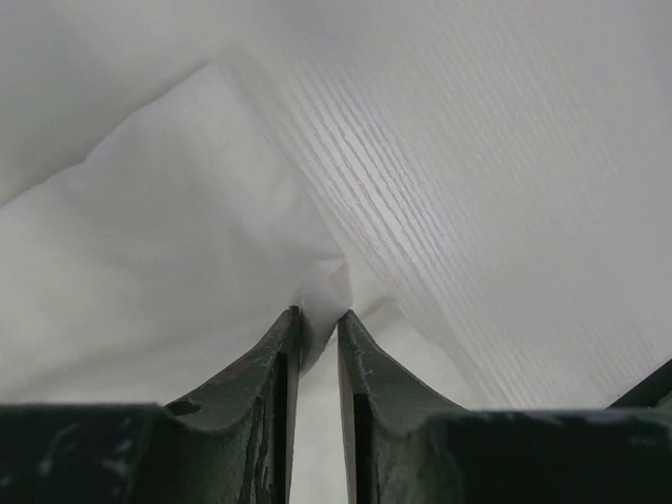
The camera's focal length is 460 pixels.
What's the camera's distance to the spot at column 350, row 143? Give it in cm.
18.5 cm.
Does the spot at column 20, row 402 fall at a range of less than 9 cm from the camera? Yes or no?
No.
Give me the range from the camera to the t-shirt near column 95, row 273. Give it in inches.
7.0 in.
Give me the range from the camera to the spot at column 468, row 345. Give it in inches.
8.5 in.
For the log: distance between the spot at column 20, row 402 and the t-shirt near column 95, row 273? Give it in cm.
6.4 cm.
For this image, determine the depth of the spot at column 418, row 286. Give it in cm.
20.4 cm.
